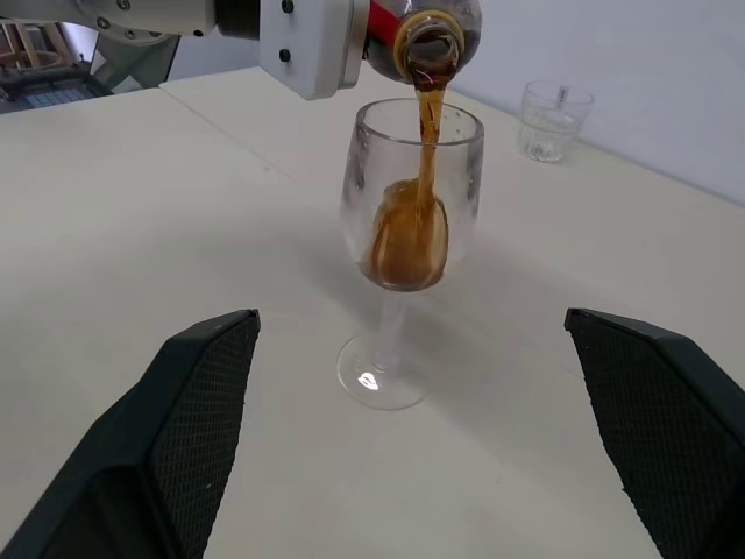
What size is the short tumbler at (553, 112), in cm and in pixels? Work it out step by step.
Physical size ~ 10.4 cm
Endpoints: (538, 161), (562, 84)
Size in pixels = sqrt((562 - 538)**2 + (161 - 84)**2) = 81 px
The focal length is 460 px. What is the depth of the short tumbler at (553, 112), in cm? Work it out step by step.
Distance from the camera = focal length * physical size / size in pixels = 460 * 10.4 / 81 = 59.1 cm
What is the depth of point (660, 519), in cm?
7.2
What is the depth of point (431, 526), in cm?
24.8
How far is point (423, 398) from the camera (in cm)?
31.0
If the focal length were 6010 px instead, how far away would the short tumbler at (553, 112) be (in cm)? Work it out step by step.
Distance from the camera = focal length * physical size / size in pixels = 6010 * 10.4 / 81 = 771.7 cm
